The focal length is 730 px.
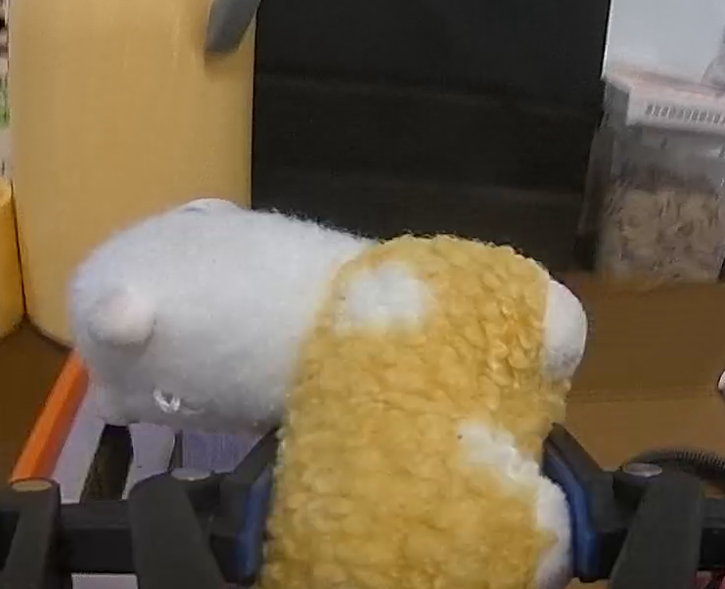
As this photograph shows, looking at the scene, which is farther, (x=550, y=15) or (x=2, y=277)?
(x=550, y=15)

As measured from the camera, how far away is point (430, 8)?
1.467 feet

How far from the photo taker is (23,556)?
79mm

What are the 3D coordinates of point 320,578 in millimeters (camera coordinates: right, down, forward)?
(-7, 41, 101)

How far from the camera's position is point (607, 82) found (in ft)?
1.47

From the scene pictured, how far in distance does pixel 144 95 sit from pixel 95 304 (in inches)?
8.79

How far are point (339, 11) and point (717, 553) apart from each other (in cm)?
43.0

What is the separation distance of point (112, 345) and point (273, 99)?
36.4cm

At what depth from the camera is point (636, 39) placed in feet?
1.80

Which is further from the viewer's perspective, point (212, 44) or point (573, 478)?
point (212, 44)

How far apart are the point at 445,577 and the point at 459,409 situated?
0.03 metres

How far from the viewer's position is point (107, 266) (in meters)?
0.14

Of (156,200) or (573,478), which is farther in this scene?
(156,200)

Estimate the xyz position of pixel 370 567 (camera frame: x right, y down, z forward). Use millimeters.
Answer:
(1, 39, 100)

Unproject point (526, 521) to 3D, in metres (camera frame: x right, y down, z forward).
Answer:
(0.024, 0.034, 0.104)

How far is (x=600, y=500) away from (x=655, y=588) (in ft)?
0.12

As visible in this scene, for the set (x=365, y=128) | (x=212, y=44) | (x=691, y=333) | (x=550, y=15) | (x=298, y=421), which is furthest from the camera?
(x=365, y=128)

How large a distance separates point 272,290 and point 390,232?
1.219ft

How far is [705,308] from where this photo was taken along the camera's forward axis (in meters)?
0.35

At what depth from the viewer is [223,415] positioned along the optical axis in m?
0.14

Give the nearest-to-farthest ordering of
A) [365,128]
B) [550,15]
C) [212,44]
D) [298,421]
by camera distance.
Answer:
1. [298,421]
2. [212,44]
3. [550,15]
4. [365,128]

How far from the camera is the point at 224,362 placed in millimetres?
135

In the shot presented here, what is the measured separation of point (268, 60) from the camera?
1.532 feet
